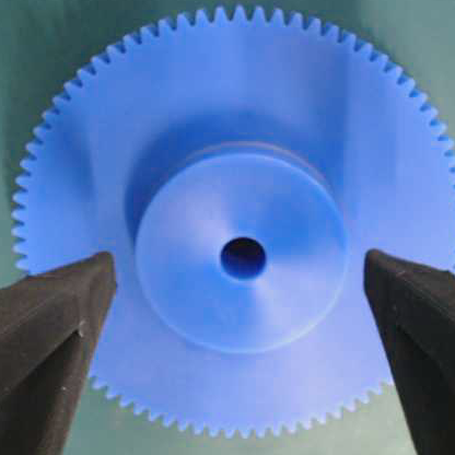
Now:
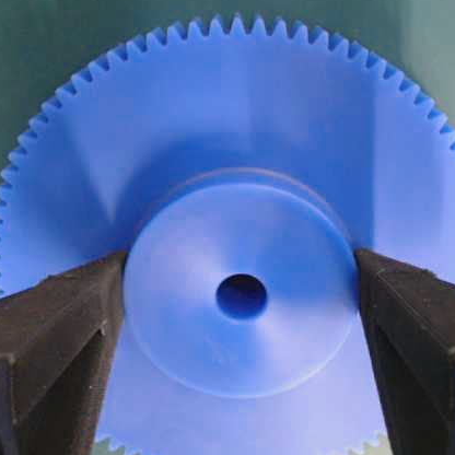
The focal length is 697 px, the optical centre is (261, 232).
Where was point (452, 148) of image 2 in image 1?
[431, 124]
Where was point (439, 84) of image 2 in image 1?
[420, 68]
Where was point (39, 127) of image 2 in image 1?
[62, 104]
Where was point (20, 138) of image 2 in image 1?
[44, 114]
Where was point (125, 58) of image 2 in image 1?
[139, 42]
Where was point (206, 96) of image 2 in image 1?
[212, 76]
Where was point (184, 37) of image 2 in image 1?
[192, 24]
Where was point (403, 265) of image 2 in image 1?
moved
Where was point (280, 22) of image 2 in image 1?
[277, 10]
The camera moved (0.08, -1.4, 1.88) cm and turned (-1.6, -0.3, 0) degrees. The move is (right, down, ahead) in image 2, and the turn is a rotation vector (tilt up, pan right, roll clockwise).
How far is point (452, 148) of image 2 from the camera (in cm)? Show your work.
In image 1: (431, 124)
Lens distortion: small
With the camera's turn undone = (431, 124) rotated by (1.6, 0.3, 0) degrees = (436, 104)
Shift in y = 104 − 148 = -44 px
Pixels from centre = 104 − 232 = -128 px
Depth = (focal length × move down − pixels from centre × move ahead) ÷ shift = (697 × (-1.4) − (-128) × 1.88) ÷ (-44) = (-975.8 − (-240.64)) ÷ (-44) = -735.16 ÷ (-44) = 16.7 cm
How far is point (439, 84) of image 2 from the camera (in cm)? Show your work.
In image 1: (420, 68)
Lens distortion: small
With the camera's turn undone = (420, 68) rotated by (1.6, 0.3, 0) degrees = (425, 47)
Shift in y = 47 − 84 = -37 px
Pixels from centre = 47 − 232 = -185 px
Depth = (focal length × move down − pixels from centre × move ahead) ÷ shift = (697 × (-1.4) − (-185) × 1.88) ÷ (-37) = (-975.8 − (-347.8)) ÷ (-37) = -628 ÷ (-37) = 17.0 cm
